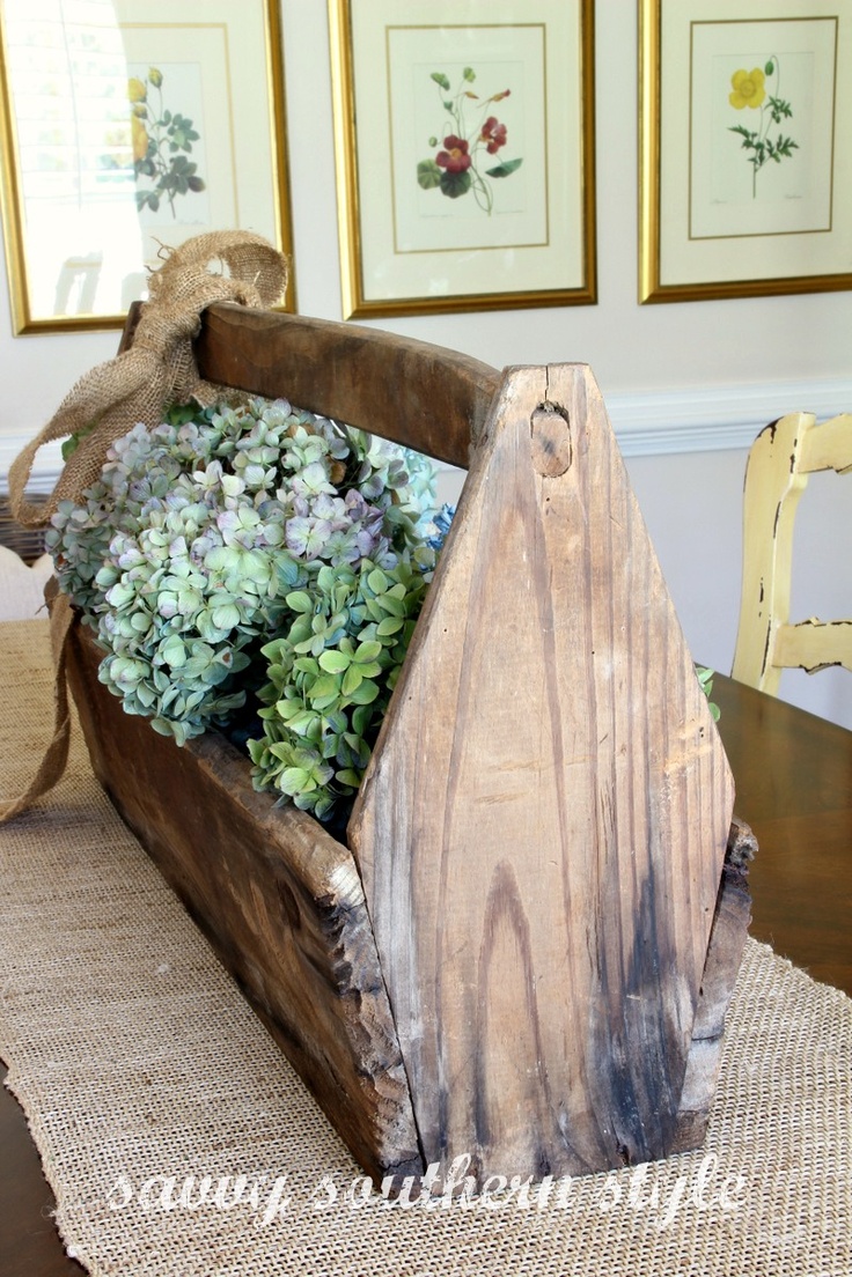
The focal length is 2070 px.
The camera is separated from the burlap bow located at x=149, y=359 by 1417 millimeters.
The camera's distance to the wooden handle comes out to 1146 millimeters.
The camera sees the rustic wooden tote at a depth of 1037 millimeters.
